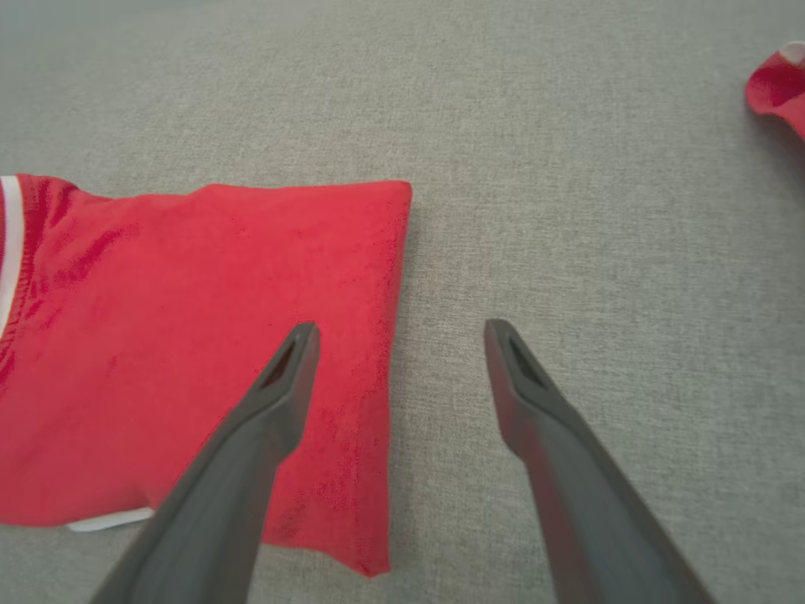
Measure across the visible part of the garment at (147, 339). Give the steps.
True span ≈ 14.4 cm
Opposite edges: (137, 512), (156, 194)
Apparent span = √((156 - 137)² + (512 - 194)²) = 319 px
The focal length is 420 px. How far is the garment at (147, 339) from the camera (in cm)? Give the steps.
Depth = focal length · true span / apparent span = 420 · 14.4 / 319 = 19.0 cm
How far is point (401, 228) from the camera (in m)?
0.174
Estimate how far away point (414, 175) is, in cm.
21.1
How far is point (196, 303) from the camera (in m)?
0.178
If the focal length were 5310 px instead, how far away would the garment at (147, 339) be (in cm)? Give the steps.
Depth = focal length · true span / apparent span = 5310 · 14.4 / 319 = 239.7 cm
